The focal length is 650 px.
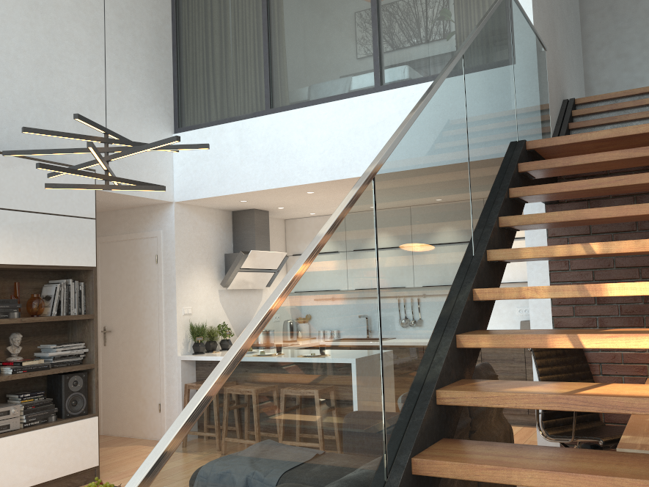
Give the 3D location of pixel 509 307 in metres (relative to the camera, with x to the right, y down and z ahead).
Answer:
(2.07, 0.72, 7.28)

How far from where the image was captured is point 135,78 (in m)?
6.26

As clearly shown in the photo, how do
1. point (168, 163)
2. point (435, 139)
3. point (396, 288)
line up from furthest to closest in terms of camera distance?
1. point (168, 163)
2. point (435, 139)
3. point (396, 288)

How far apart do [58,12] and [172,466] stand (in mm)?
5333

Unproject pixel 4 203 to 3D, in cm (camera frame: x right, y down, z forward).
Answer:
(-225, -28, 457)

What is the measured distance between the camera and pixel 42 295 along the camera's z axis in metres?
5.08

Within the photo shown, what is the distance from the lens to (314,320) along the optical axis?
1.66 meters

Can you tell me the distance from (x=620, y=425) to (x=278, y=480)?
380cm

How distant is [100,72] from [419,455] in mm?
5007

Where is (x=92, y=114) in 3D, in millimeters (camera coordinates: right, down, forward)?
(-2053, -1146, 5769)

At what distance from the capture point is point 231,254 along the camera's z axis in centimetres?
722

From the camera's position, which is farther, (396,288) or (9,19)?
(9,19)

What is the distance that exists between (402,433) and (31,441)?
3.53 metres

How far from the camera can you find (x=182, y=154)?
6590 millimetres

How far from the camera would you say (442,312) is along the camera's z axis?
251 centimetres

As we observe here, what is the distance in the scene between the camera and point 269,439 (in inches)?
56.8

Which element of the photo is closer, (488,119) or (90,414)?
(488,119)

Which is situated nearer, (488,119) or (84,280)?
(488,119)

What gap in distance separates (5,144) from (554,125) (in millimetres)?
4415

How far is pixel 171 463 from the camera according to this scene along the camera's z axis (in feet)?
3.84

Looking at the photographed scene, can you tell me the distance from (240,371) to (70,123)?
4.81 metres

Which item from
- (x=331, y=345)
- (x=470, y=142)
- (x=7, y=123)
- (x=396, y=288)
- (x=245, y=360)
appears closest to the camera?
(x=245, y=360)

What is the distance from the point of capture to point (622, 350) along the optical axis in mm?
4521
